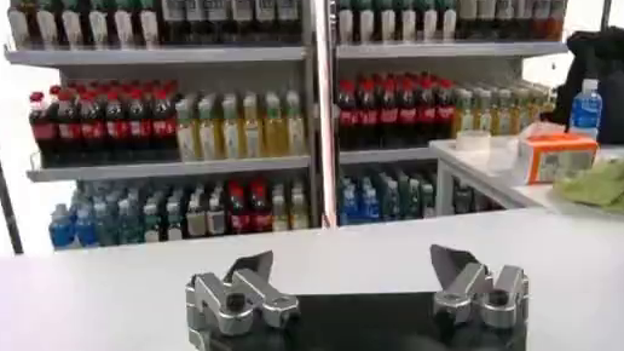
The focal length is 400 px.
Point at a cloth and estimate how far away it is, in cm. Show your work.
Location: (618, 185)
Opposite edges: (599, 161), (612, 210)
Size in the image = sqrt((612 - 599)**2 + (210 - 161)**2) = 51 px
True size ~ 9.5 cm
Depth = focal length * true size / size in the image = 400 * 9.5 / 51 = 74.5 cm
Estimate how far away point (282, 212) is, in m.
1.410
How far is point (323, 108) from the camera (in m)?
1.200
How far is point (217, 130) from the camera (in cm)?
132.9
